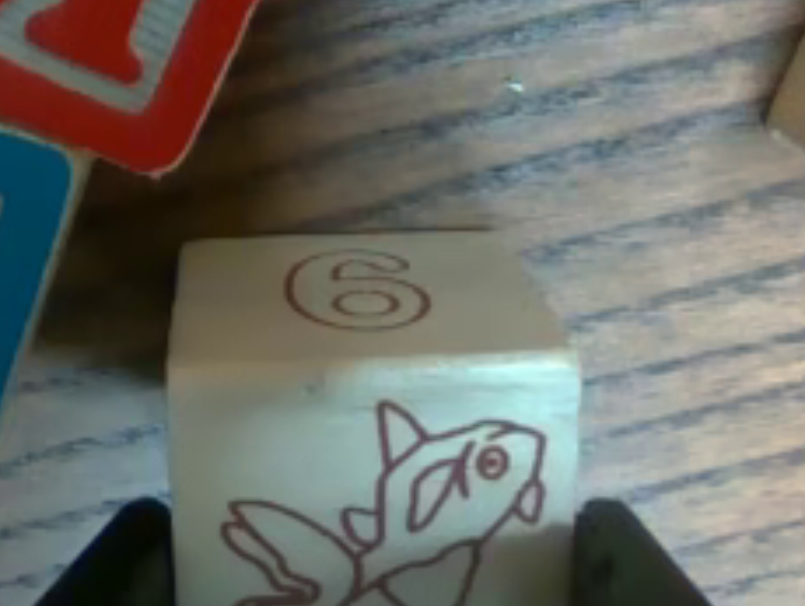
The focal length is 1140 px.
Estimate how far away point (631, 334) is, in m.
0.12
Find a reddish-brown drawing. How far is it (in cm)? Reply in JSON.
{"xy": [460, 485], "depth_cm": 8.5}
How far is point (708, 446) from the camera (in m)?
0.12
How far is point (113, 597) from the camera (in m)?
0.07
